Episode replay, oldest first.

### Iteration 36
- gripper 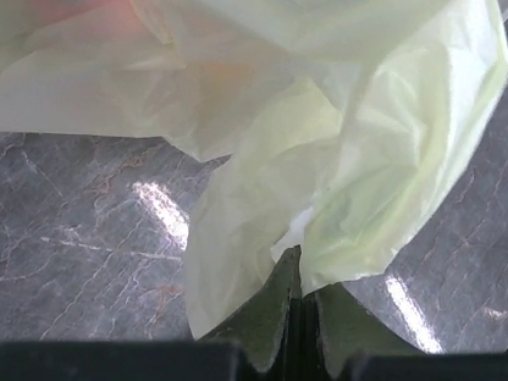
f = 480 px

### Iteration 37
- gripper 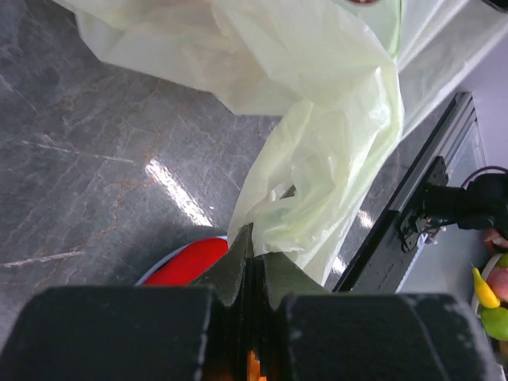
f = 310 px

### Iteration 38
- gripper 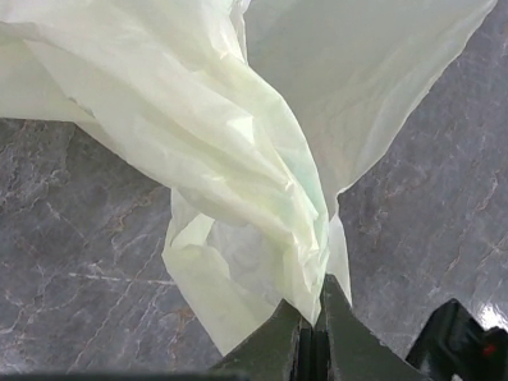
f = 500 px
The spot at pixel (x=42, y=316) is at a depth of 0.310 meters.
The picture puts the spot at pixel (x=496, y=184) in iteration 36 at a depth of 0.458 meters.
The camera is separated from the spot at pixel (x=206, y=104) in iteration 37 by 0.298 meters.
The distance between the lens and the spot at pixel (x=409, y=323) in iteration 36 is 0.396 meters.
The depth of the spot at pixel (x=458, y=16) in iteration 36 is 0.103 meters.
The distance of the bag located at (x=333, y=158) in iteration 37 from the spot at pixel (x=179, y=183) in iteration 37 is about 0.199 meters.
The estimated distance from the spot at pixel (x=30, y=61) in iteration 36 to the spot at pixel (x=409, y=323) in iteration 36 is 0.335 meters.
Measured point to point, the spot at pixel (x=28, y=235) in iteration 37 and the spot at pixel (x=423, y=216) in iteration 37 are 0.592 meters apart.
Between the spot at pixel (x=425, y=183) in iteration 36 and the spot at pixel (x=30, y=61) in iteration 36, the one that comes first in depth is the spot at pixel (x=425, y=183) in iteration 36.
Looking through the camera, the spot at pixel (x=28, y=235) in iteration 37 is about 0.221 meters away.
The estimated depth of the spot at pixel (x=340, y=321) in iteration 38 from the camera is 0.105 meters.
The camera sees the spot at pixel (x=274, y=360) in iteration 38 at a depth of 0.085 meters.
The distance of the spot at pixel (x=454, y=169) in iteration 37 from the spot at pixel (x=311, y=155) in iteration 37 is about 0.692 meters.
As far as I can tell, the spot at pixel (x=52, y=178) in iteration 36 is 0.261 meters from the camera.
